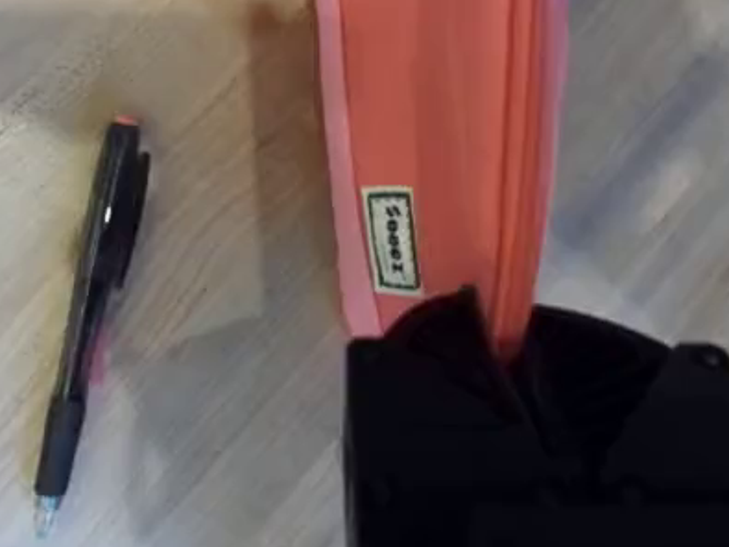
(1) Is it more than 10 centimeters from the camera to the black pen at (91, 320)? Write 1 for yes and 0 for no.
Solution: 1
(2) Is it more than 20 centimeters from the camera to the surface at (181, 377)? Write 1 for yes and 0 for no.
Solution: 1
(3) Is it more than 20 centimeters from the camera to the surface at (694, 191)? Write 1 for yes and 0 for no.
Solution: 1
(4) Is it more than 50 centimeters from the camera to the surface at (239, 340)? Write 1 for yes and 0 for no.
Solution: 0
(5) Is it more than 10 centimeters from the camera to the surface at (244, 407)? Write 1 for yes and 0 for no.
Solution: 1
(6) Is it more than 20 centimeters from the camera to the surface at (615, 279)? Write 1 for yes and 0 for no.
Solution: 1
